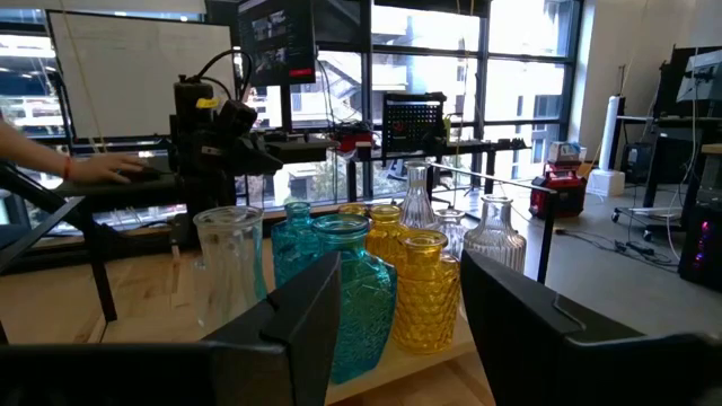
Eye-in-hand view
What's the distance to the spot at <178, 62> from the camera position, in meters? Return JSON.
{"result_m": 2.55}

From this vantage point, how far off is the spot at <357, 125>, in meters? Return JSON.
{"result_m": 2.91}

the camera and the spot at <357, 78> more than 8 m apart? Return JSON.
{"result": false}

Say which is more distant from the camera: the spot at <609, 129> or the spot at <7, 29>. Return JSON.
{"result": "spot at <609, 129>"}

